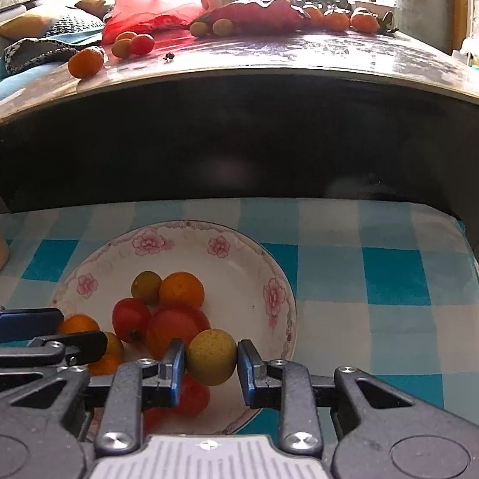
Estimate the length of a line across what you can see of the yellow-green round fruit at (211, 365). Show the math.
True size: about 2.6 cm
Edges: (211, 328), (211, 386)
Size in pixels = 386 - 328 = 58 px
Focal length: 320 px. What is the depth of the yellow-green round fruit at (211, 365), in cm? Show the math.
Distance = focal length * true size / size in pixels = 320 * 2.6 / 58 = 14.3 cm
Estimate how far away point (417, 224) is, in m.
0.245
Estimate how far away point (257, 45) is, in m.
0.248
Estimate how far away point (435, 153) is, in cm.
20.7
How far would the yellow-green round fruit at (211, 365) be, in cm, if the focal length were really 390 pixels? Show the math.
Distance = focal length * true size / size in pixels = 390 * 2.6 / 58 = 17.5 cm
